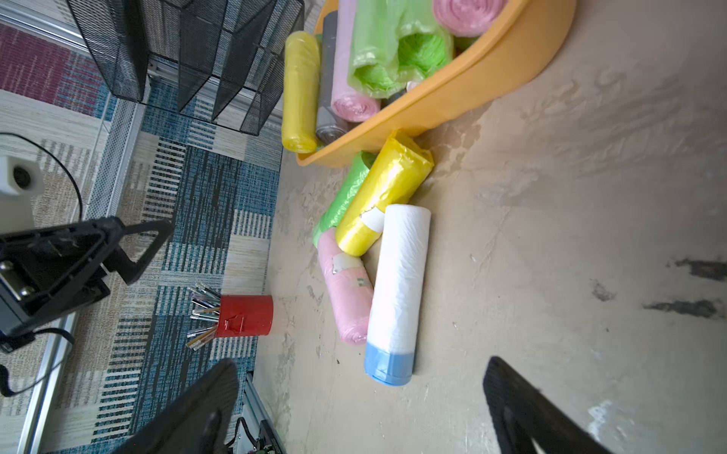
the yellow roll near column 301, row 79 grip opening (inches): 1.7
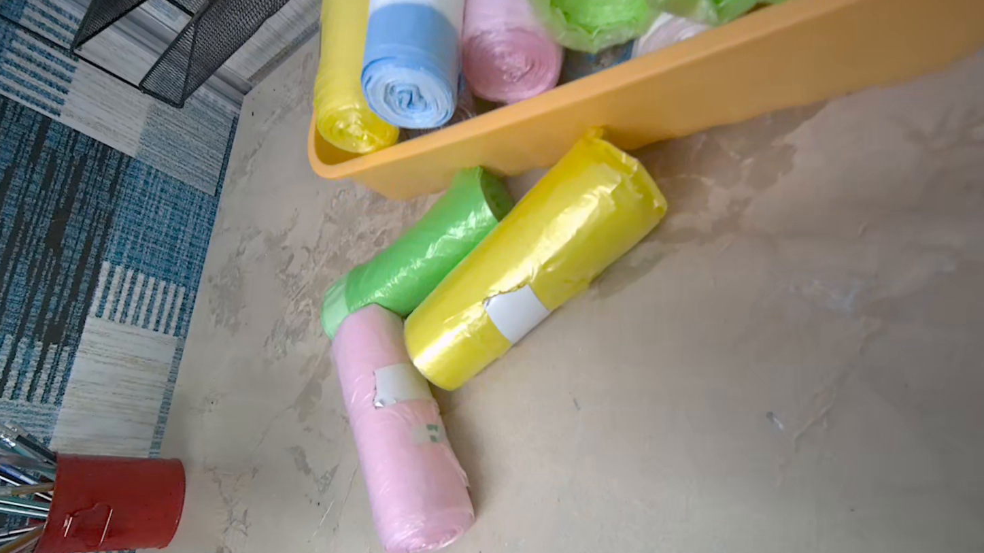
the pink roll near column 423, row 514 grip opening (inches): 2.0
